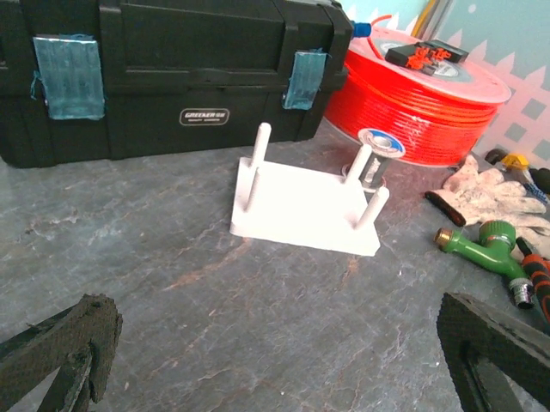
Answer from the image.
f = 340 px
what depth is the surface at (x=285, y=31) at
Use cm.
36.6 centimetres.

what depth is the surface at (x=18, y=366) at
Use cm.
6.2 centimetres.

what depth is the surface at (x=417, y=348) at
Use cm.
29.3 centimetres.

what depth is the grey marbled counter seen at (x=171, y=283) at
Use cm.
28.9 centimetres.

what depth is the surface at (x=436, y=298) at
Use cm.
34.3 centimetres.

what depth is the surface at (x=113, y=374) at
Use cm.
22.6 centimetres.

